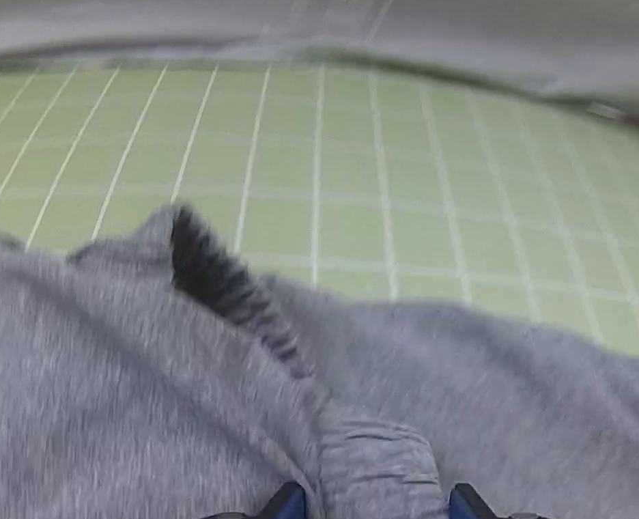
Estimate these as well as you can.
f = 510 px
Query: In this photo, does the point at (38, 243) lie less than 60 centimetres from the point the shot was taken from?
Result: yes
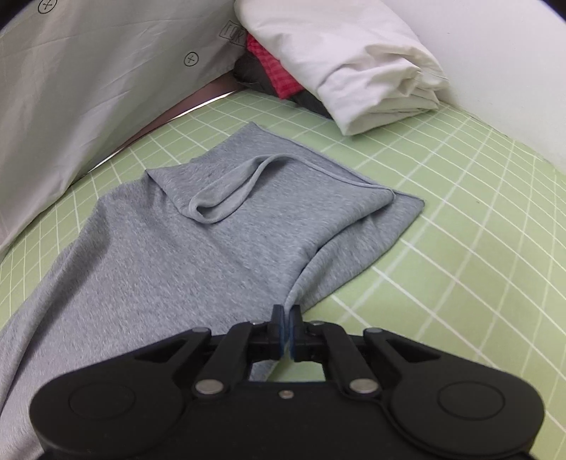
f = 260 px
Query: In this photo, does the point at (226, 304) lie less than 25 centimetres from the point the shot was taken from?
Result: yes
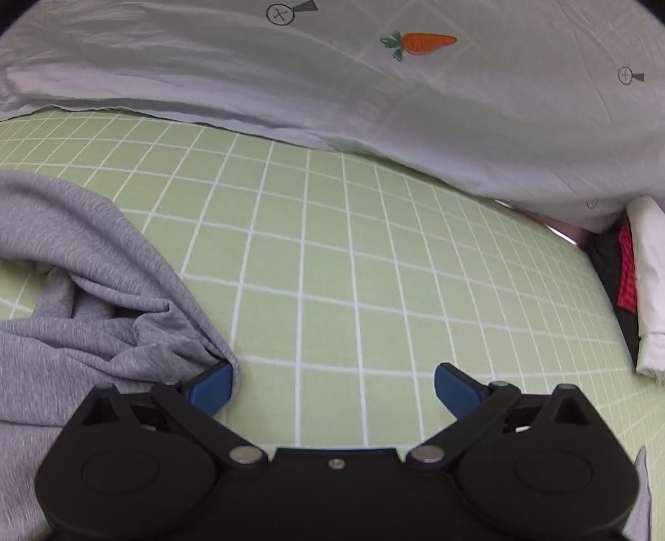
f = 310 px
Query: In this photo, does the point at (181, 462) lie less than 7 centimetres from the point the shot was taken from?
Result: yes
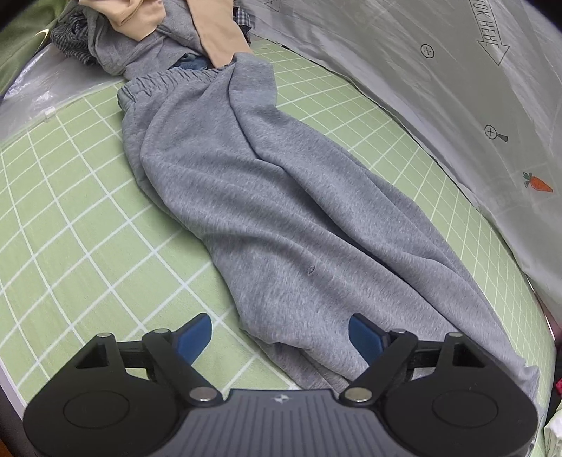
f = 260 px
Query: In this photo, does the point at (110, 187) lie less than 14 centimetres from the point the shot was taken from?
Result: no
